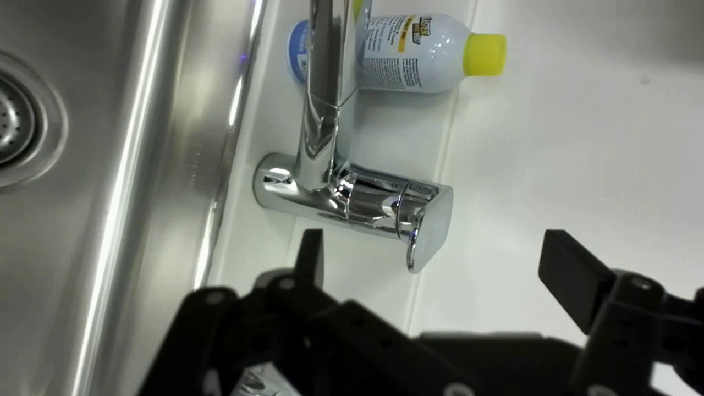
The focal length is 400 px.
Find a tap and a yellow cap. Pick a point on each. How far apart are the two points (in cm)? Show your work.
Tap: pixel (311, 185), depth ≈ 35.0 cm
Yellow cap: pixel (485, 47), depth ≈ 32.9 cm
Difference across the image ≈ 18.2 cm
Depth difference = 35.0 - 32.9 = 2.1 cm
Distance = sqrt(difference across the image^2 + depth difference^2) = sqrt(18.2^2 + 2.1^2) = 18.3 cm
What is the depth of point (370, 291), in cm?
42.3
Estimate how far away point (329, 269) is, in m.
0.44
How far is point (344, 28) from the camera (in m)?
0.25
